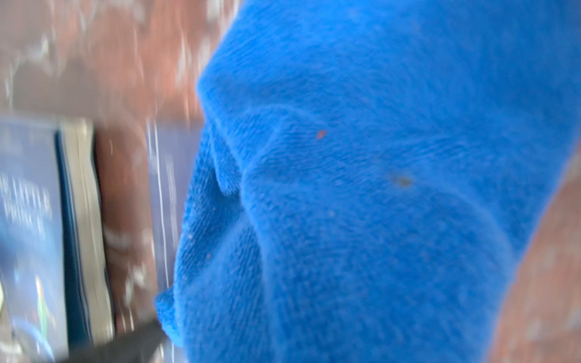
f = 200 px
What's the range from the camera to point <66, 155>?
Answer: Around 12.7 centimetres.
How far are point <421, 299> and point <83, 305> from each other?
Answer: Close to 21.1 centimetres.
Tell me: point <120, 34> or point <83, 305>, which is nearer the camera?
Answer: That would be point <120, 34>.
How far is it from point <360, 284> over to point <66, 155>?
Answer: ~17.9 centimetres
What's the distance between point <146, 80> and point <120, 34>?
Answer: Somewhere around 2.9 centimetres.
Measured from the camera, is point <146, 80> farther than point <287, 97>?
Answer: yes
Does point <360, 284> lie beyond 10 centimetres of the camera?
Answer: no
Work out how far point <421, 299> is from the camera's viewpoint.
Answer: It's roughly 7.2 centimetres from the lens.
